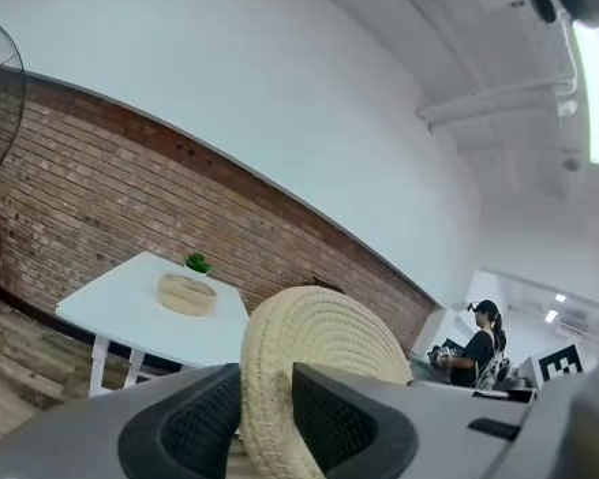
Is the distance from the camera to the surface at 138,343 greater than the distance to the surface at 408,168? Yes or no?
No.

Can the camera see the box right now? Yes or no?
Yes.

distance camera the surface at 152,317
Roughly 46.6cm from the viewpoint.

